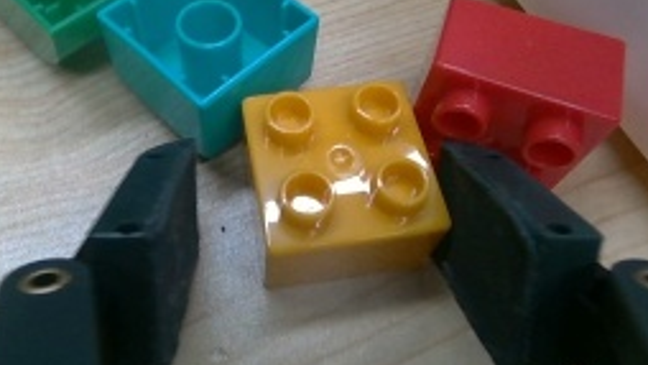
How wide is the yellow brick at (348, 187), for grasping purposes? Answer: 2.9 centimeters.
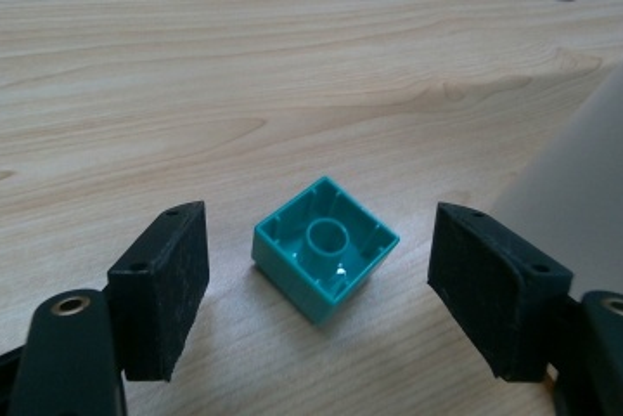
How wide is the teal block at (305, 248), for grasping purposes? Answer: 3.6 centimeters.
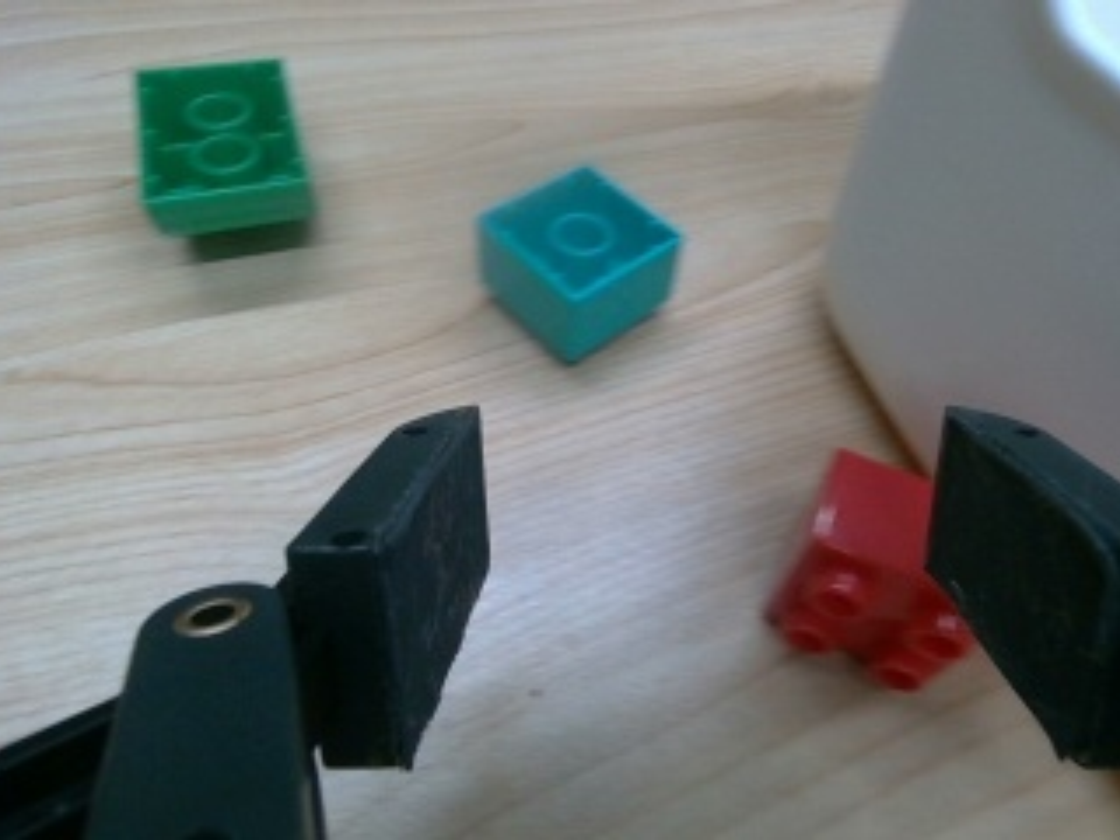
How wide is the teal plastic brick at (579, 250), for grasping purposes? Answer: 3.7 centimeters.
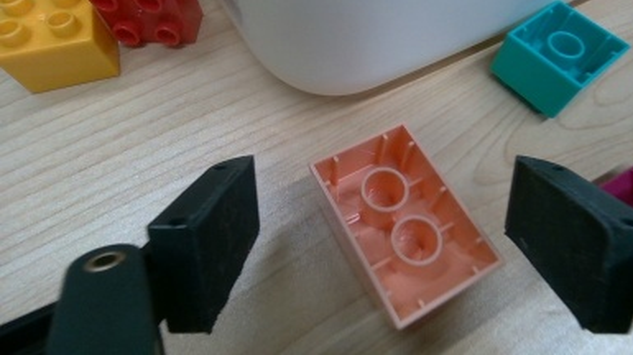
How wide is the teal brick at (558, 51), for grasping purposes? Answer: 3.7 centimeters.
